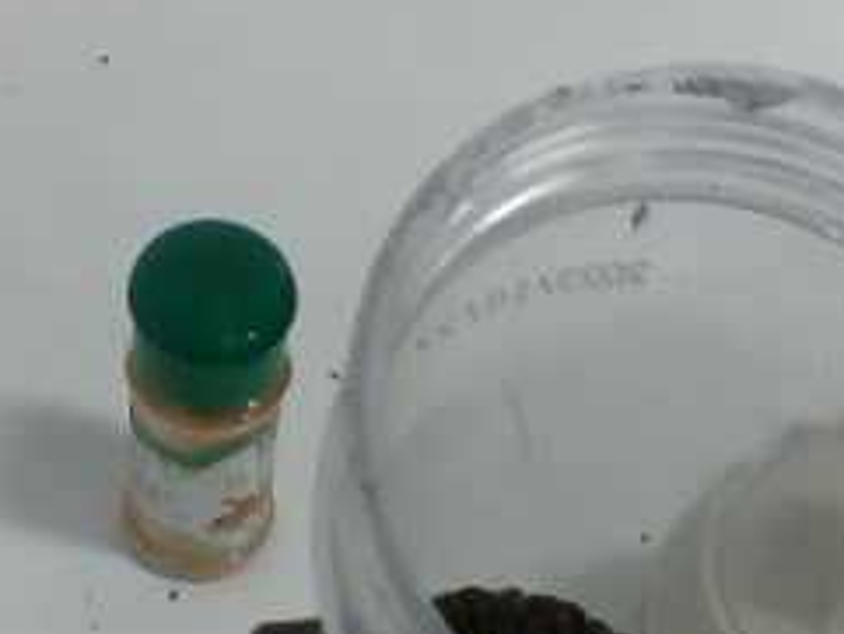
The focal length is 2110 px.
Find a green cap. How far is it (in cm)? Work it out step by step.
Pixel: (208, 288)
Edges: (211, 222), (211, 411)
Apparent size = 411 - 222 = 189 px
Actual size ~ 4.1 cm
Depth = focal length * actual size / apparent size = 2110 * 4.1 / 189 = 45.8 cm
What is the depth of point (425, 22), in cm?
62.8
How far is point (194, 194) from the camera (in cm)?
58.8
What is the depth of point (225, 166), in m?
0.59
